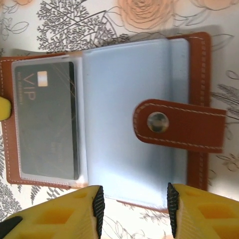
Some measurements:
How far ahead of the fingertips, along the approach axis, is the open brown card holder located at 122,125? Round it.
0.04 m along the approach axis.
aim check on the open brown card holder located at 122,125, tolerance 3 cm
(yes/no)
yes
